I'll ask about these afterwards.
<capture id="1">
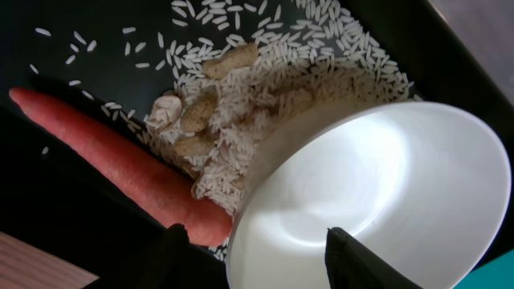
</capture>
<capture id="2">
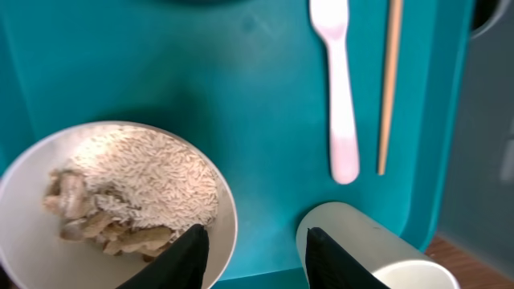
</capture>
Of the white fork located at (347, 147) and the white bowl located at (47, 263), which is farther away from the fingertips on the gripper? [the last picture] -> The white bowl.
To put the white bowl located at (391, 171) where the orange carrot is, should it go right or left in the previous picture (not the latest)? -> Left.
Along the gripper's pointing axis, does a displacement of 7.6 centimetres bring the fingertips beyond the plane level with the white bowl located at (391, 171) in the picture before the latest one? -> Yes.
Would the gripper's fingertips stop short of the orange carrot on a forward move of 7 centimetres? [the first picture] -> No.
